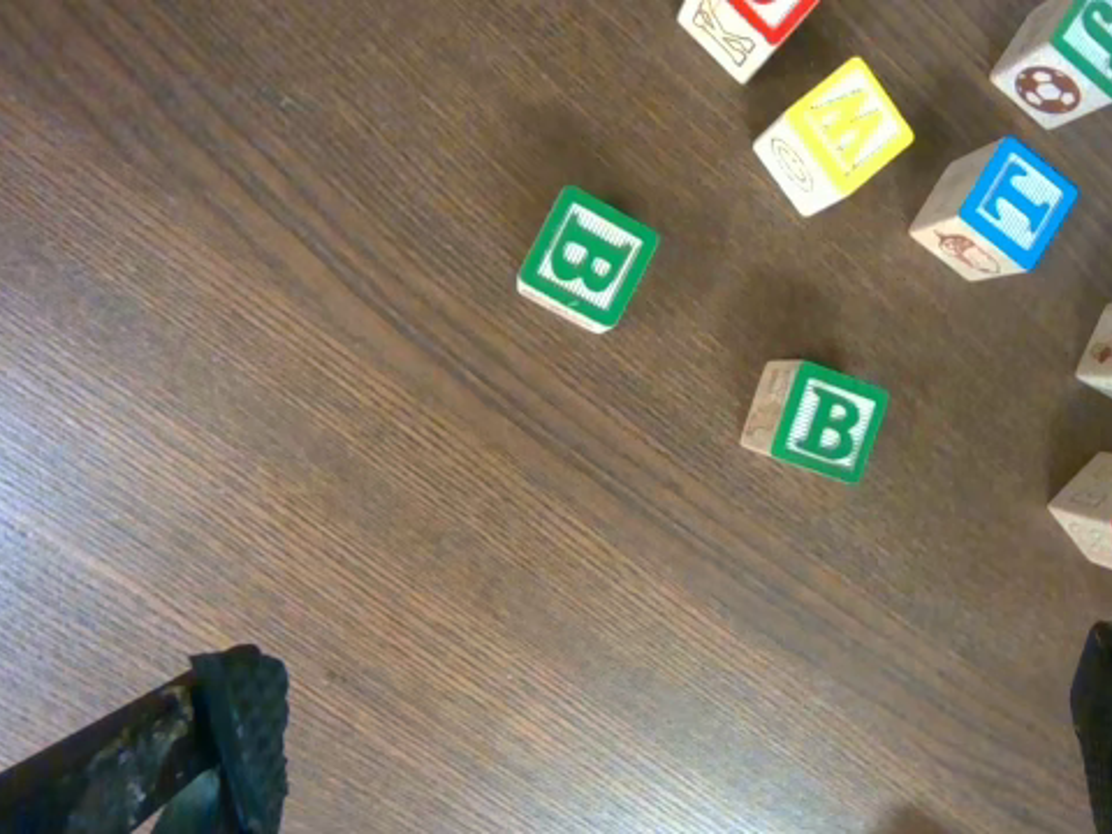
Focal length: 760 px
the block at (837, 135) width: 39mm
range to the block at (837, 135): 215mm
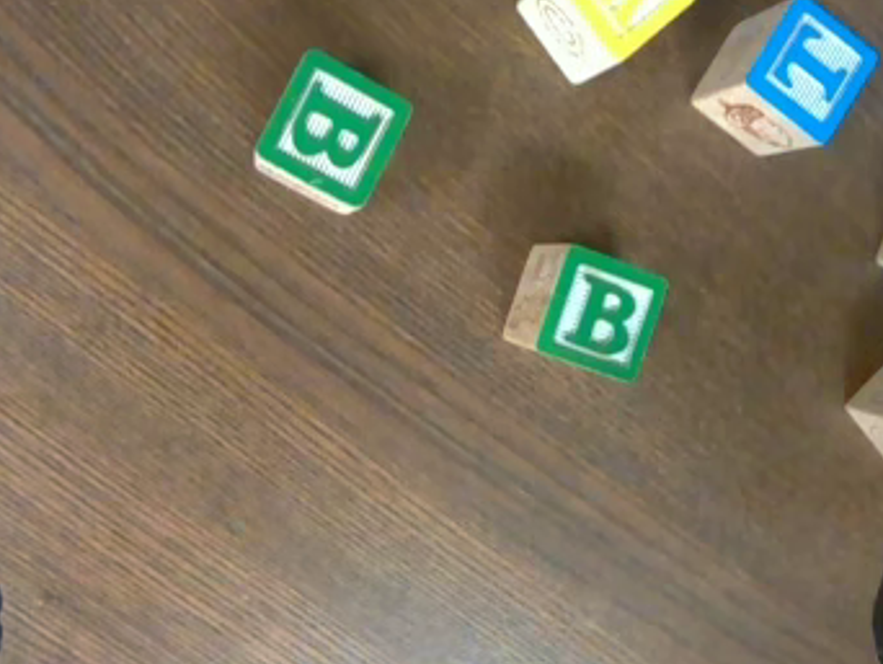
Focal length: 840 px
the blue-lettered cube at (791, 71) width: 40mm
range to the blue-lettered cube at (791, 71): 225mm
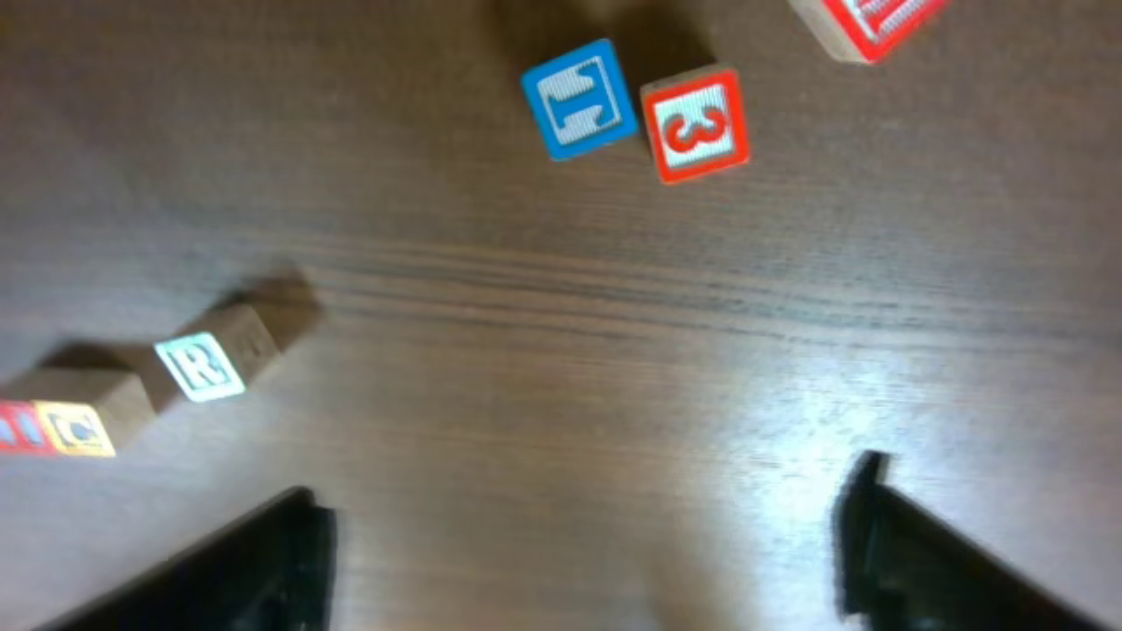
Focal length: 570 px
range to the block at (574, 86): 181mm
